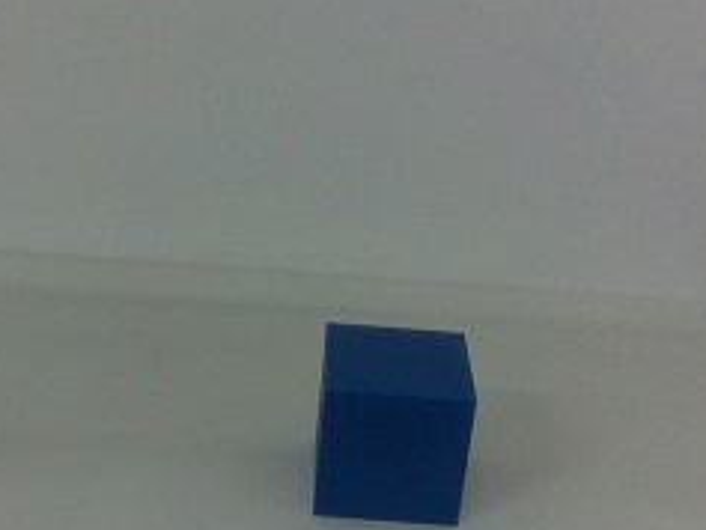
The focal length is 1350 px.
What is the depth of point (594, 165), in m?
0.63
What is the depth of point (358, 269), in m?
0.66
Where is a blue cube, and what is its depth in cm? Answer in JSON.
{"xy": [394, 424], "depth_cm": 44.2}
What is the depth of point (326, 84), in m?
0.62
